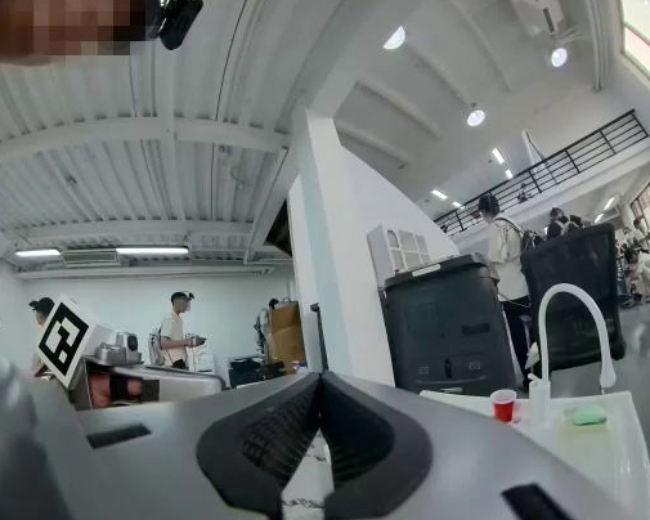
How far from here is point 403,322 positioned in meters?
0.889

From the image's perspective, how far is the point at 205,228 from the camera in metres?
2.777

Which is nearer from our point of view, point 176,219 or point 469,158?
point 176,219

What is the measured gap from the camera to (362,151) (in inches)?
204.35

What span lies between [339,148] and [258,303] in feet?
12.035

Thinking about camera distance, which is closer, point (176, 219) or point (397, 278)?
point (397, 278)

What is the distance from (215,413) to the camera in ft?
0.162

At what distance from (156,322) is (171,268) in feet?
3.892

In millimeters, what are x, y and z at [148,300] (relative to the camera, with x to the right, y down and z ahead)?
(-3731, 778, 3221)

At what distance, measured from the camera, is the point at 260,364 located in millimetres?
1645

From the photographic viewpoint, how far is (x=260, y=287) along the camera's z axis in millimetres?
4249

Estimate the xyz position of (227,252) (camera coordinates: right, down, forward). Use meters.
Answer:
(-2.067, -0.173, 3.877)

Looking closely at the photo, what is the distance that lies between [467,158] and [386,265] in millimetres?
4927

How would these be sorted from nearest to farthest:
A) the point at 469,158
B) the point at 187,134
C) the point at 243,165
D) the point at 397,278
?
the point at 397,278 → the point at 187,134 → the point at 243,165 → the point at 469,158

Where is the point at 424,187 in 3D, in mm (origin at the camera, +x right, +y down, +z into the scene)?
(3017, -2274, 5464)

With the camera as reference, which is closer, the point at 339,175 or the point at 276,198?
the point at 339,175

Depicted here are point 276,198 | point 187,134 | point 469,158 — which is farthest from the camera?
point 469,158

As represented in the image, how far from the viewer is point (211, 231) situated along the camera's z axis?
2.823 metres

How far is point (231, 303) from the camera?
12.696ft

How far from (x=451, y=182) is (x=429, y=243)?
3.827m

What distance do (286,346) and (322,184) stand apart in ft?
4.934

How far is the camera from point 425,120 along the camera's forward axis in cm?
422.0

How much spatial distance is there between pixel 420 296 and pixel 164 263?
4776 mm
